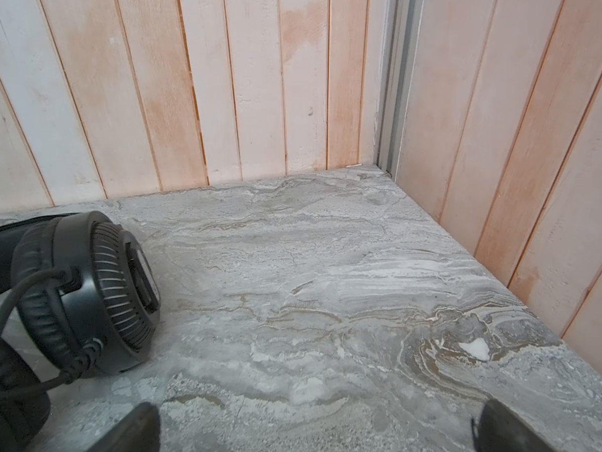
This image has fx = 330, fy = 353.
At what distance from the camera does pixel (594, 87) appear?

10.1 inches

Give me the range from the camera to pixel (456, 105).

15.6 inches

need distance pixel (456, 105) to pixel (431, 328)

10.6 inches

